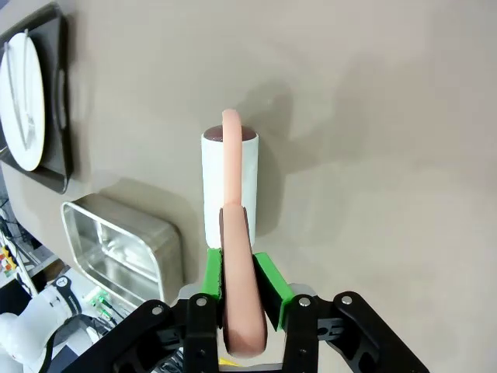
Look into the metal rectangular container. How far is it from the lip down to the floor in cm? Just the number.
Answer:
5.6
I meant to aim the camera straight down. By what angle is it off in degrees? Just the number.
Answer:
33
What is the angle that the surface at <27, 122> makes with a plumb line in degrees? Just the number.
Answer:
88
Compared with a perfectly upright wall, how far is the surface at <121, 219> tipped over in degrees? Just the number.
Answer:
12
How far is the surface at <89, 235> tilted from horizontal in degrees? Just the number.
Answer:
84
